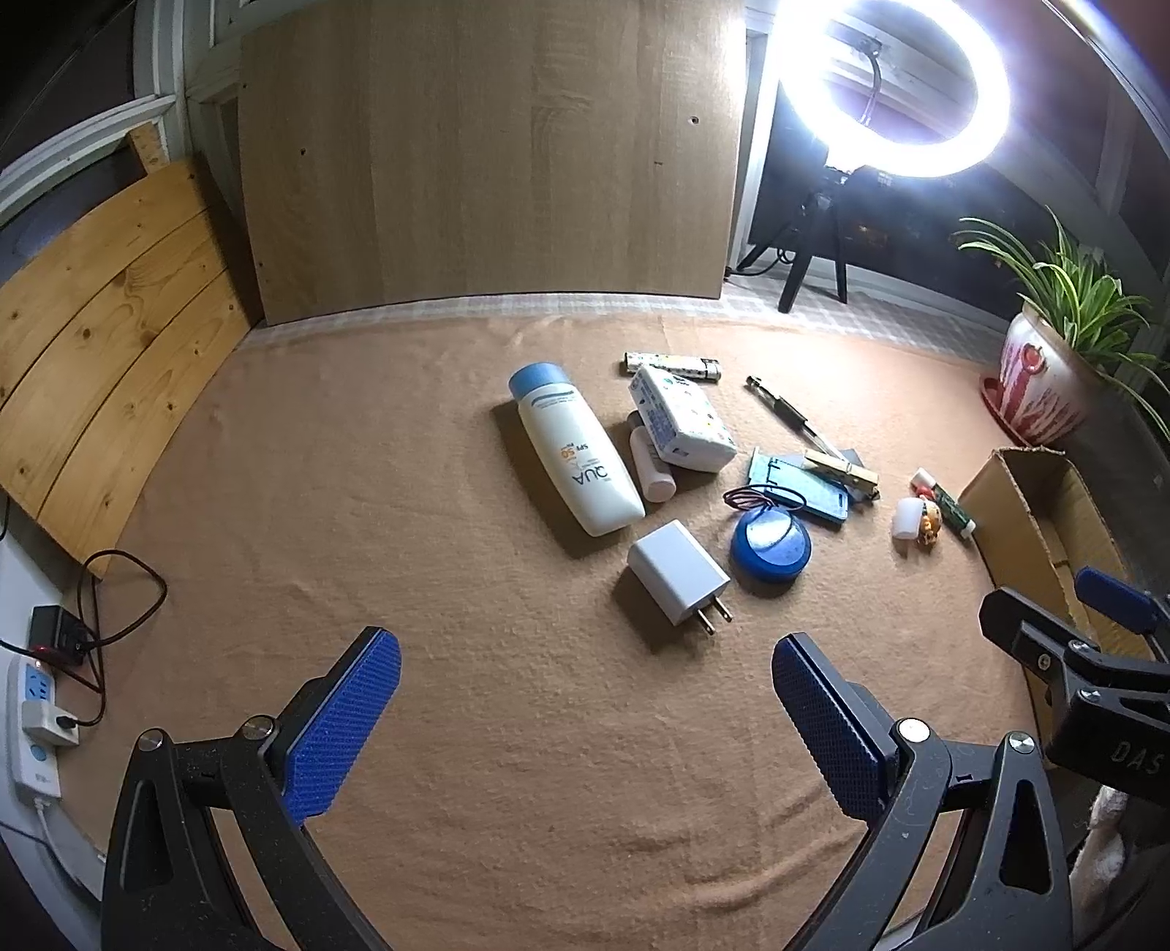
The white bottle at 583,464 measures 46 mm across.
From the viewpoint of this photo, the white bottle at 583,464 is 268 mm away.
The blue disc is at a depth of 249 mm.
